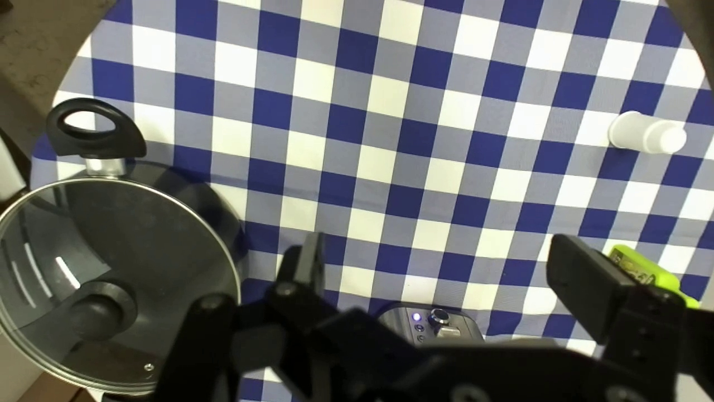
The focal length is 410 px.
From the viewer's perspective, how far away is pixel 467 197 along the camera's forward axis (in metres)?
0.521

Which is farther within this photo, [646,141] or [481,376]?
[646,141]

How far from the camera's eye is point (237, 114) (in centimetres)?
47.4

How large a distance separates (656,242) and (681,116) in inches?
6.60

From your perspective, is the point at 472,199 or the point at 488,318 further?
the point at 488,318

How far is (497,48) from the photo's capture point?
464mm

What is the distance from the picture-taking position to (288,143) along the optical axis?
1.601ft

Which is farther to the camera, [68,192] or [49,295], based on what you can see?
[49,295]

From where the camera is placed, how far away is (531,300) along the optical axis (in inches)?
22.56

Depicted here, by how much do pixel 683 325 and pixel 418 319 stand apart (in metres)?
0.430

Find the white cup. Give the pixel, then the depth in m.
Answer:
[641, 133], 0.456 m

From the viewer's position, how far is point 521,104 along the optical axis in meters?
0.486

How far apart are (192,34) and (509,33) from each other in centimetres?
34.9

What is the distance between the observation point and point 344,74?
1.528 feet

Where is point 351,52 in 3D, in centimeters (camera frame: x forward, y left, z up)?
(45.8, 0.6, 16.8)

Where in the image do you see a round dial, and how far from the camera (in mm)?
[440, 316], 515 mm

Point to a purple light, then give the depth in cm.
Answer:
(416, 317), 52.3 cm

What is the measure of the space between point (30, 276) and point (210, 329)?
454mm

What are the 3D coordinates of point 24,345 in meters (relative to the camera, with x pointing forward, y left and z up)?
(0.433, 0.352, -0.152)

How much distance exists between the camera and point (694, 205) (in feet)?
1.774
